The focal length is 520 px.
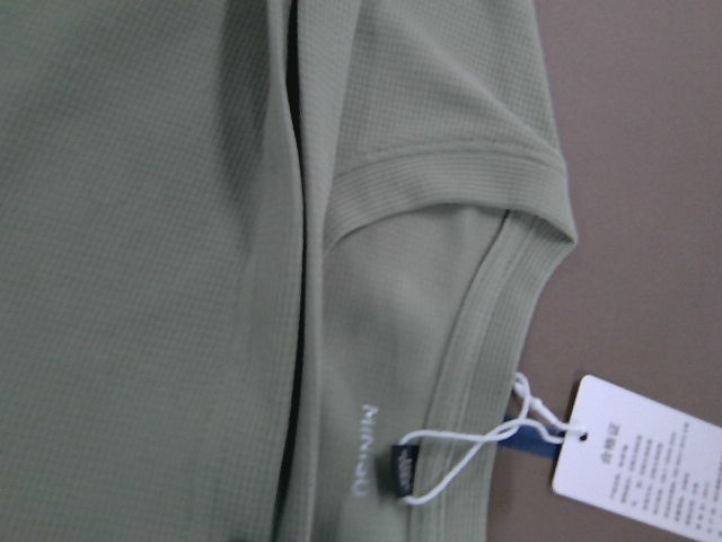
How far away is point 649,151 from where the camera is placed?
20.1 centimetres

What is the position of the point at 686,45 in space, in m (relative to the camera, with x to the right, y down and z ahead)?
(0.134, -0.093, 0.215)

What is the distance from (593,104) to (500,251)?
0.074 metres

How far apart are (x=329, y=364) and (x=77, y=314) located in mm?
72

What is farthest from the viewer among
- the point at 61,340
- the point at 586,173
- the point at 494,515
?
the point at 586,173

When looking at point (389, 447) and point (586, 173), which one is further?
point (586, 173)

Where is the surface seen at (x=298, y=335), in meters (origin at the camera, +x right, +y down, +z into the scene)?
(-0.019, 0.020, 0.155)

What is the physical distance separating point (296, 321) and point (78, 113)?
88mm

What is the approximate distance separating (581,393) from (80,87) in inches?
7.34

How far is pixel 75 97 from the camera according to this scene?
153 millimetres

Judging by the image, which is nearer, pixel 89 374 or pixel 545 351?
pixel 89 374

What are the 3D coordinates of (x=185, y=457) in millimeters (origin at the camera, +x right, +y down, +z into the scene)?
(-48, 52, 143)

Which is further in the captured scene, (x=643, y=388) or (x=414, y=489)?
(x=643, y=388)

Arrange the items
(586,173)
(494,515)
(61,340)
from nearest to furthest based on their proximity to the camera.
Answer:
(61,340), (494,515), (586,173)

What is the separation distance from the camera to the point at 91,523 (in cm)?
13.6

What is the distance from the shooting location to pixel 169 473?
14.1cm

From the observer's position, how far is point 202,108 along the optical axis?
6.35 inches

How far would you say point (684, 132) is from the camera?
207 mm

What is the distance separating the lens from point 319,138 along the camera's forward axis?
0.166m

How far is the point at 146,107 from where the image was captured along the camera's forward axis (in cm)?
15.8

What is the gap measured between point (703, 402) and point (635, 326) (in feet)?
0.127

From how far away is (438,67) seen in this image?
183mm

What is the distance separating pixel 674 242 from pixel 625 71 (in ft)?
0.228
